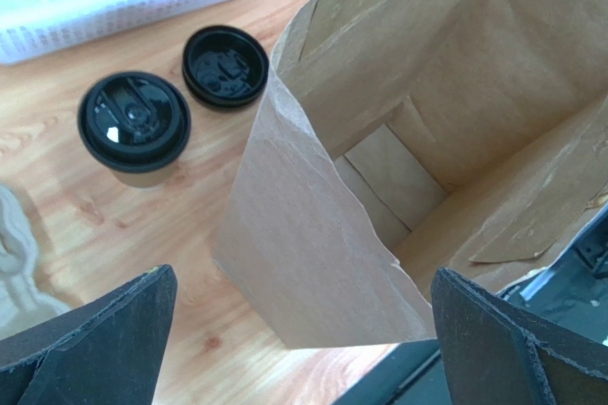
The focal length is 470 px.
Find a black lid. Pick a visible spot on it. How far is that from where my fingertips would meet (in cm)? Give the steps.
Where the fingertips would meet: pixel (302, 280), depth ≈ 14.9 cm
Black lid: pixel (135, 113), depth ≈ 37.0 cm
Ahead = object depth - fingertip depth = 37.0 - 14.9 = 22.1 cm
Right of the fingertips ≈ -13.5 cm
Down from the fingertips ≈ -10.4 cm
Total distance = √(ahead² + right² + down²) = √(22.1² + (-13.5)² + (-10.4)²) = 27.9 cm
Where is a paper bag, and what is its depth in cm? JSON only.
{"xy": [478, 85], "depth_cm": 40.6}
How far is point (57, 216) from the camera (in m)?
0.431
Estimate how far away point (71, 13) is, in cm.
38.4
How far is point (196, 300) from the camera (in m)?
0.444
